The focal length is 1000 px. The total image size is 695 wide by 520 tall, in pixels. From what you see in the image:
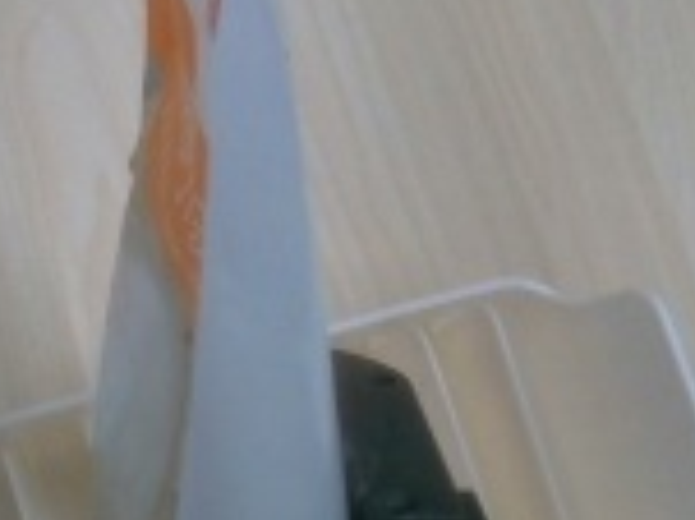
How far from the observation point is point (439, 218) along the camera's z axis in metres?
0.399

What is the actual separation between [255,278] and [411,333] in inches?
11.91

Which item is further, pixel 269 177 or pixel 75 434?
pixel 75 434

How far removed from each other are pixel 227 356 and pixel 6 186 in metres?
0.299

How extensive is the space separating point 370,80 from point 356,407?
0.320 m

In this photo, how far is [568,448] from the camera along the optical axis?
36.8 cm

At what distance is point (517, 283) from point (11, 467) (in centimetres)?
19.1

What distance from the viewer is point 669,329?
0.314m

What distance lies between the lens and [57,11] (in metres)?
0.379

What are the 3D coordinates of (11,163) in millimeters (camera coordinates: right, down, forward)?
(-122, -35, 357)

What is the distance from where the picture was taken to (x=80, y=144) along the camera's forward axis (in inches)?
14.43

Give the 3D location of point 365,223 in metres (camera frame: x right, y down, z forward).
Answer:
(0.006, -0.013, 0.390)

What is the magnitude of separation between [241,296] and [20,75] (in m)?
0.316

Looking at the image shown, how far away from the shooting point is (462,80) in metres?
0.419

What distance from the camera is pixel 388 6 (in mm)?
419

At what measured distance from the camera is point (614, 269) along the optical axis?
416 millimetres

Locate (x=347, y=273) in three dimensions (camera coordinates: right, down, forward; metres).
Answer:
(-0.001, 0.006, 0.382)

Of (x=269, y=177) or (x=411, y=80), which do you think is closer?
(x=269, y=177)

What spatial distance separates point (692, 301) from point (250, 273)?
370 mm

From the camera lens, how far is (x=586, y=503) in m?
0.357

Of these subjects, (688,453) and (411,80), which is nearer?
(688,453)

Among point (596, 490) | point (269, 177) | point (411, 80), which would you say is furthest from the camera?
point (411, 80)

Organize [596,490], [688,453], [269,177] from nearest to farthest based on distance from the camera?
[269,177]
[688,453]
[596,490]
